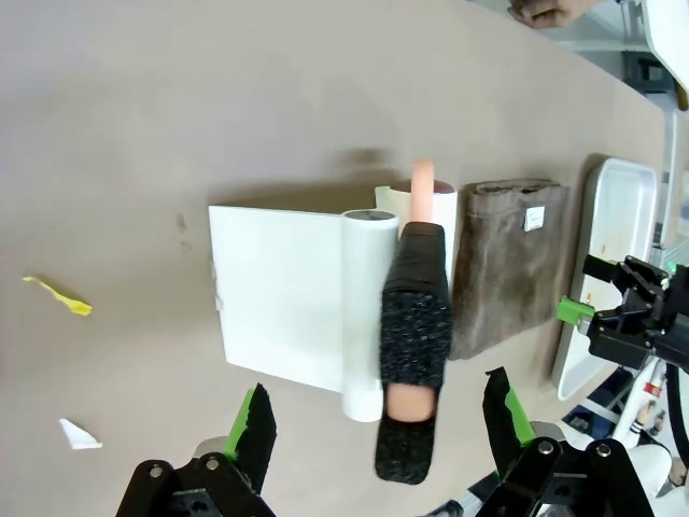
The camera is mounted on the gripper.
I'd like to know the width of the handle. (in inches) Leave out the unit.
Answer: 0.8
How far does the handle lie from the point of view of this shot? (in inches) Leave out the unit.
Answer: 4.2
